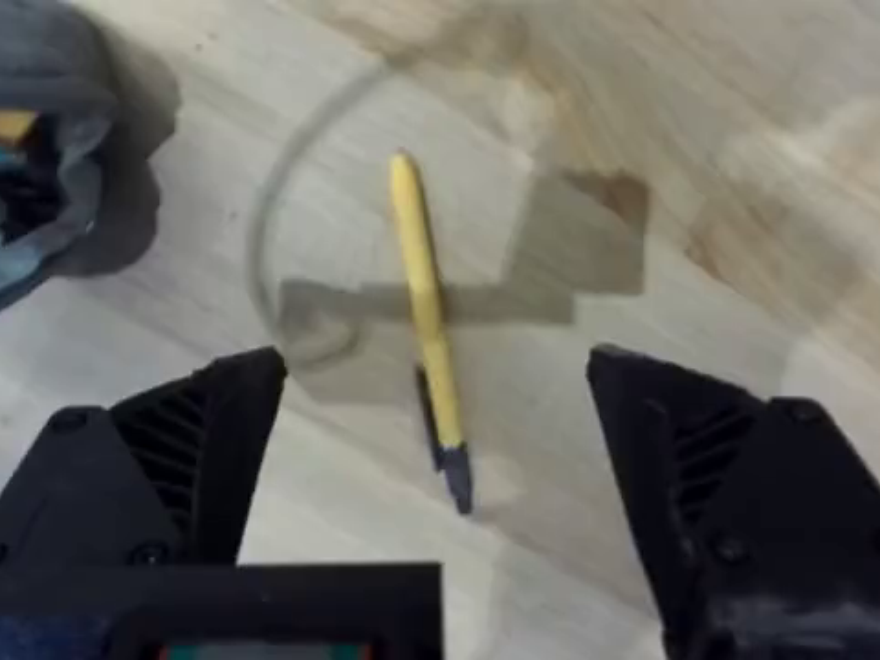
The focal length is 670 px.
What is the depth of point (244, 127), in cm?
24.0
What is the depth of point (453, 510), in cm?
28.5
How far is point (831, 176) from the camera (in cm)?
22.6
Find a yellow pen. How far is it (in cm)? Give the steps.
Position in the image: (437, 384)
Opposite edges: (400, 153), (459, 511)
Span in pixels = √((459 − 400)² + (511 − 153)²) = 363 px
Real span ≈ 14.6 cm
Distance = focal length × real span ÷ span in pixels = 670 × 14.6 ÷ 363 = 26.9 cm
